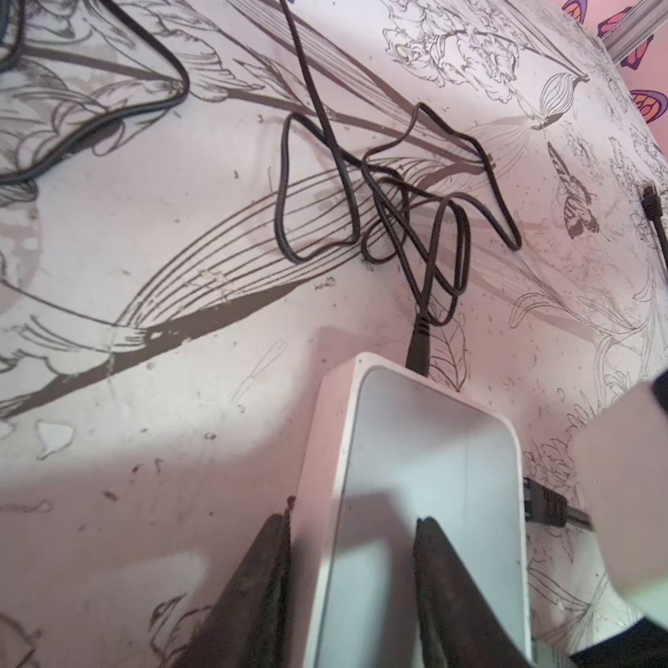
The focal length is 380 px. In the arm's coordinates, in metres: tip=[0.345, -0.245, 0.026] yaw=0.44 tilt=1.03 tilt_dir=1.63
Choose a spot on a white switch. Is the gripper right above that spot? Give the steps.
White switch: pixel (423, 462)
Spot straight below the gripper: (349, 543)
Gap right in the picture ≈ 0.017 m
Gap up in the picture ≈ 0.018 m
Picture right, in the arm's axes = (cos(yaw), sin(yaw)) = (cos(0.44), sin(0.44)) = (0.905, 0.426)
Picture up, in the arm's axes = (-sin(yaw), cos(yaw)) = (-0.426, 0.905)
Move = gap right × picture right + gap up × picture up = 0.017 × (0.905, 0.426) + 0.018 × (-0.426, 0.905) = (0.008, 0.024) m
Target = tip + move = (0.345, -0.245) + (0.008, 0.024) = (0.353, -0.221) m
Distance to move = √(0.008² + 0.024²) = 0.025 m
Lined up (within 0.02 m)? 0.025 ≥ 0.02, so no
